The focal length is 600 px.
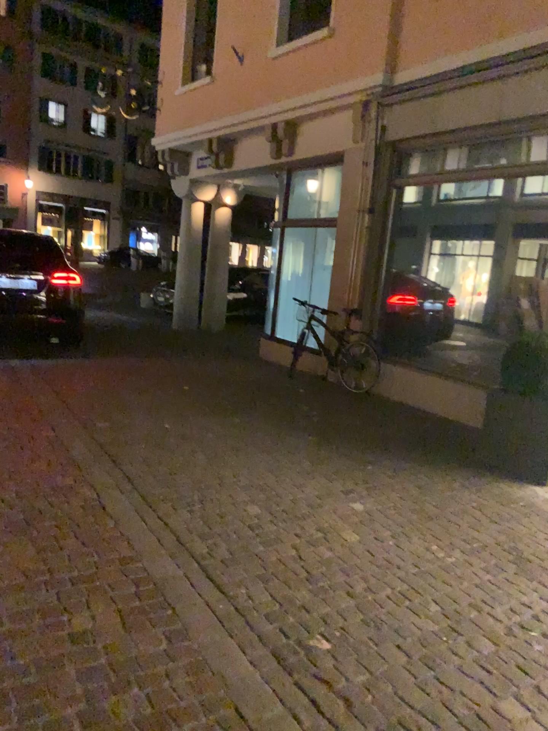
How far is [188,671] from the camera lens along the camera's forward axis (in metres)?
2.14

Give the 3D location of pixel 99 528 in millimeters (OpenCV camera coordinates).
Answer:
(-910, 898, 3170)

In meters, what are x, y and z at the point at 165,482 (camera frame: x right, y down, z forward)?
(-0.69, 0.81, 3.90)

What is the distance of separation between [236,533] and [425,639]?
3.84 feet

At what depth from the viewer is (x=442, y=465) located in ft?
15.0

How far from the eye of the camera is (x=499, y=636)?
2477mm

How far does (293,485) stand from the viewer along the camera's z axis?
3988mm

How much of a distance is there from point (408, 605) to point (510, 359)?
2501 millimetres

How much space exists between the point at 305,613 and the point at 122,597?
78cm

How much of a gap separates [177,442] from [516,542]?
2533mm

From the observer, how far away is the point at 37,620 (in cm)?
233

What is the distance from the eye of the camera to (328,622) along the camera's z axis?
2498mm

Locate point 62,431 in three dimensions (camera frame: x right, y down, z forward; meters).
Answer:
(-1.66, 0.58, 4.77)

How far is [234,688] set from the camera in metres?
2.07

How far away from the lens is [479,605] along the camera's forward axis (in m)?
2.70

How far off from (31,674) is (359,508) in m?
2.14

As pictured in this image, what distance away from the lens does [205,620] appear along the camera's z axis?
8.07 ft
